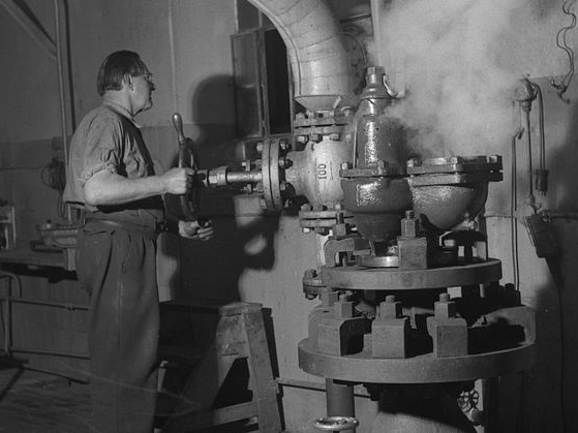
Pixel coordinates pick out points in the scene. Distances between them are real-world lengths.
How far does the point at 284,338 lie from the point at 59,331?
200 cm

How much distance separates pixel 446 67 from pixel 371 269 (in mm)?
1306

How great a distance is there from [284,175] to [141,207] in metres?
0.67

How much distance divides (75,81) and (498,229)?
9.18ft

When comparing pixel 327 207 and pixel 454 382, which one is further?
pixel 327 207

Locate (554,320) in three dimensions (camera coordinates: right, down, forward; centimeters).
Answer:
(86, 34, 301)

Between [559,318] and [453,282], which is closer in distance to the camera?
[453,282]

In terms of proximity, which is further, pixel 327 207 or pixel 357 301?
pixel 327 207

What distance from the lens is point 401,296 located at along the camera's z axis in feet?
7.01

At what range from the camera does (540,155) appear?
117 inches

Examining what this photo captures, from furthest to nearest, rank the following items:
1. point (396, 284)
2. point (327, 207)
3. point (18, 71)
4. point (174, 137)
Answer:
point (18, 71), point (174, 137), point (327, 207), point (396, 284)

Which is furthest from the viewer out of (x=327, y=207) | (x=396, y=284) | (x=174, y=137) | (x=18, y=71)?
(x=18, y=71)

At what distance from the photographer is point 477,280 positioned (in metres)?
1.96

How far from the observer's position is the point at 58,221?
215 inches

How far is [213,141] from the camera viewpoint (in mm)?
4249

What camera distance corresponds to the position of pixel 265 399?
12.6ft

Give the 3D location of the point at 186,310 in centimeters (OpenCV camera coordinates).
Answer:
(-42, 39, 387)

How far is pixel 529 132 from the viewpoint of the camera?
2.99 meters

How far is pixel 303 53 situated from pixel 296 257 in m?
1.08

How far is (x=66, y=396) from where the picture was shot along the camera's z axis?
15.7ft

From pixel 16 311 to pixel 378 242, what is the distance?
4.25 meters

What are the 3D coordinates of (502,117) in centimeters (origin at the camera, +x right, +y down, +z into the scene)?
(70, -33, 305)

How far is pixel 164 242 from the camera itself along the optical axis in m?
4.38
